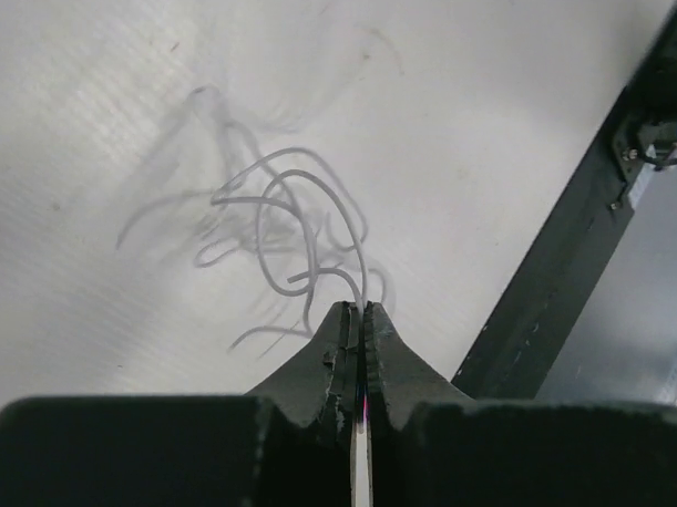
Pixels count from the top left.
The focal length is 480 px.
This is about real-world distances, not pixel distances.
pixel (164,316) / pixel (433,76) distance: 22 centimetres.
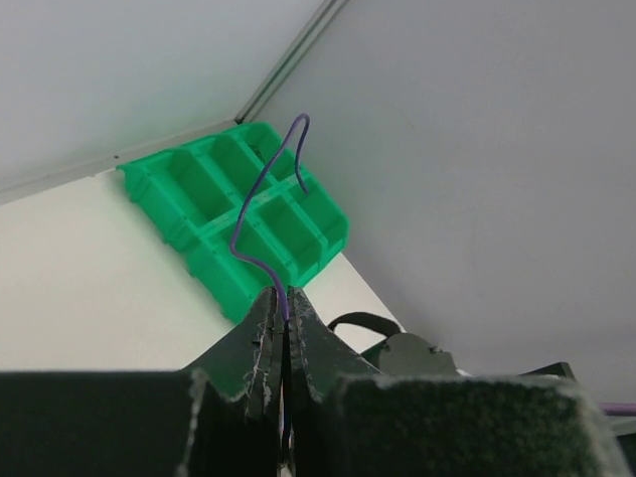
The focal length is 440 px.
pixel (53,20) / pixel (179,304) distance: 42 centimetres.
